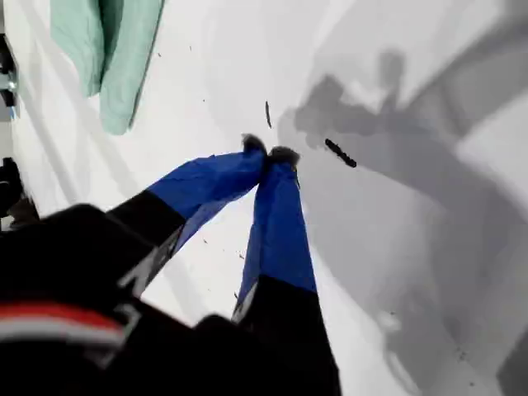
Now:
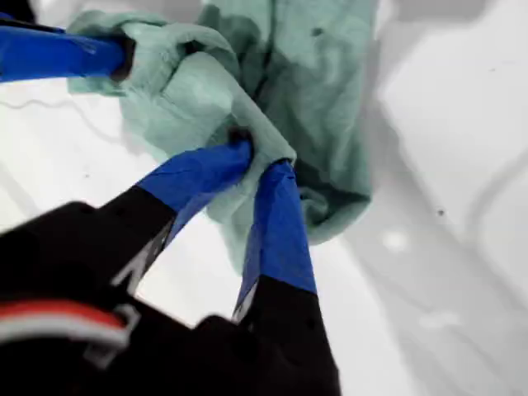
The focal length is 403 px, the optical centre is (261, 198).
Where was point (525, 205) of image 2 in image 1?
out of view
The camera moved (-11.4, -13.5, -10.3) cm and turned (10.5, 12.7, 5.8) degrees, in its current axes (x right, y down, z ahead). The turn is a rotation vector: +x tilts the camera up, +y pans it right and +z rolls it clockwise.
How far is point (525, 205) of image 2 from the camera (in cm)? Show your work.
Match in image 1: out of view, so can't triangulate
Depth ≈ 19.1 cm
